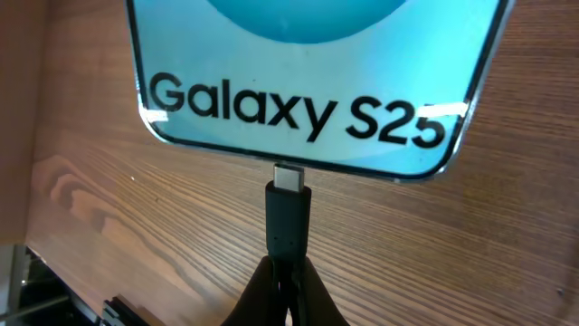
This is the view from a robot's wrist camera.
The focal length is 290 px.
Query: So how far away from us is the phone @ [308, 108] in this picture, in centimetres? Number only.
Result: 6
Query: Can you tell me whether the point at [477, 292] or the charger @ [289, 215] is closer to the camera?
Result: charger @ [289, 215]
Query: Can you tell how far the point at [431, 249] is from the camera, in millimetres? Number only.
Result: 234
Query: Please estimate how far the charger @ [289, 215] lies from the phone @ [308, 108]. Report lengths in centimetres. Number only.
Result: 3
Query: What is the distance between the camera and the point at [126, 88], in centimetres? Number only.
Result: 47
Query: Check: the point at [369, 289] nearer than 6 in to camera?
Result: no
